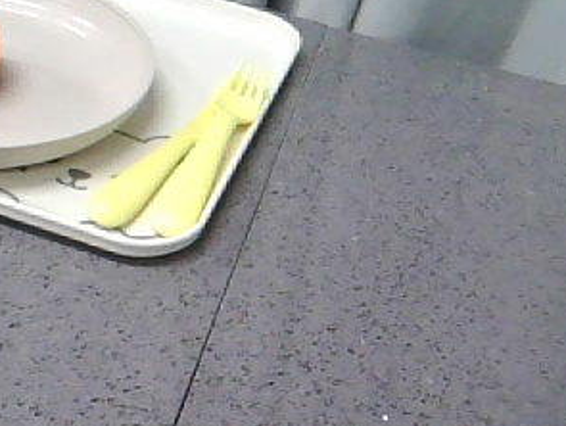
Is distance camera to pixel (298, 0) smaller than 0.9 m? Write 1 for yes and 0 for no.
1
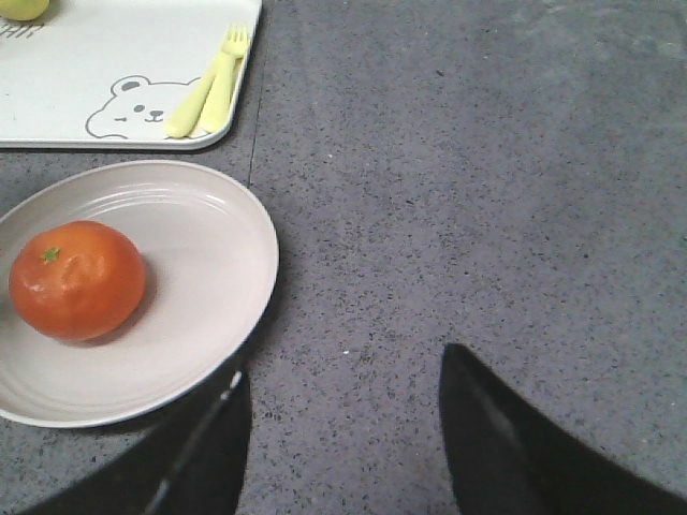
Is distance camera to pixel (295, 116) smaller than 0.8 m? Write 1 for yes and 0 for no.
1
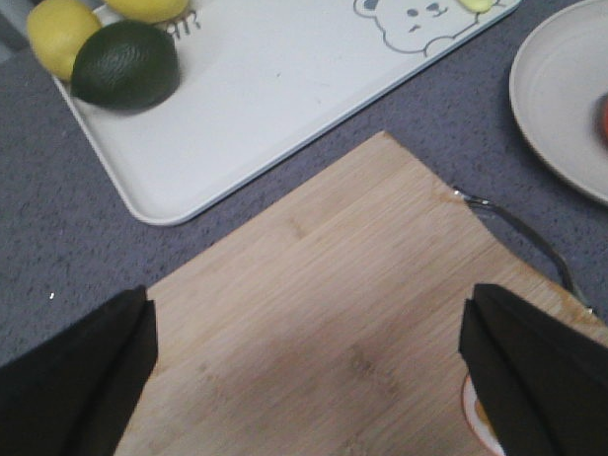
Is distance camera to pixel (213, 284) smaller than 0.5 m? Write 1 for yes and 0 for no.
1
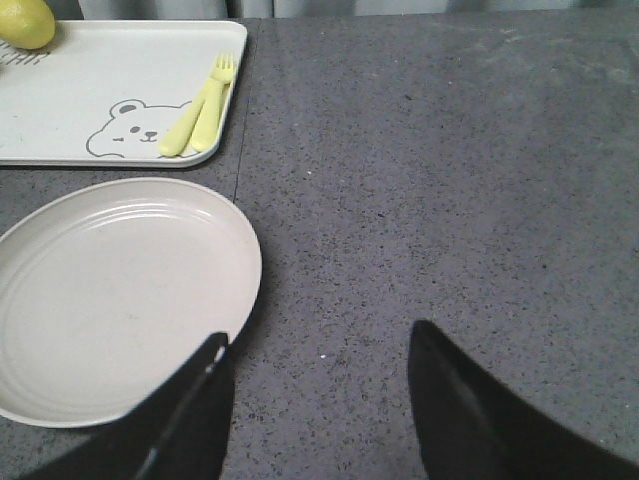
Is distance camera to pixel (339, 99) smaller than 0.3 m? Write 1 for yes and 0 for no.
0
